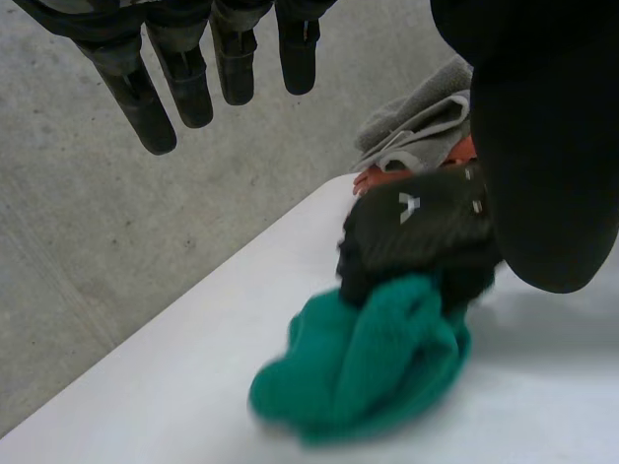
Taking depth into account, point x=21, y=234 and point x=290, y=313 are 42.0 centimetres apart.
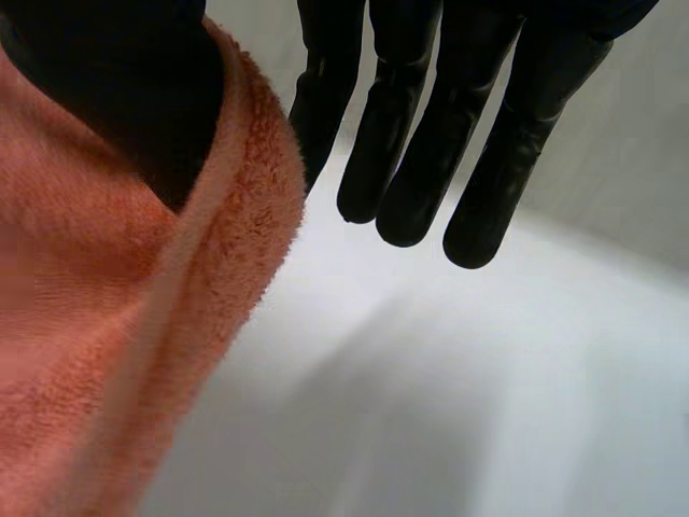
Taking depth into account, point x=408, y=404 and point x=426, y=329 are 7.8 centimetres apart.
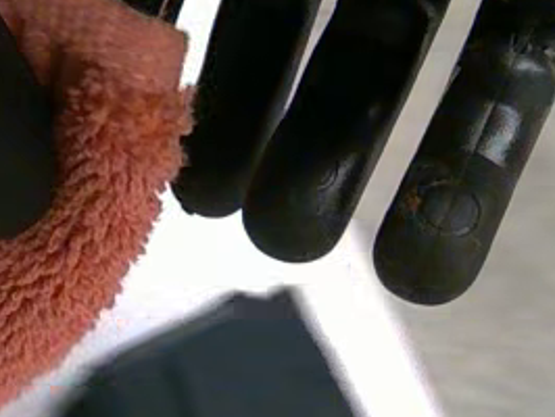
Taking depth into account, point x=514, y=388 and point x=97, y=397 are 48.8 centimetres apart.
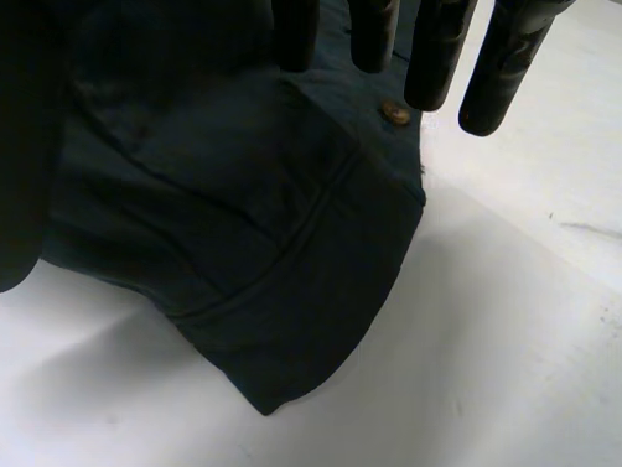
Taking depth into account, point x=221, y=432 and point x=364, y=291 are 6.0 centimetres apart.
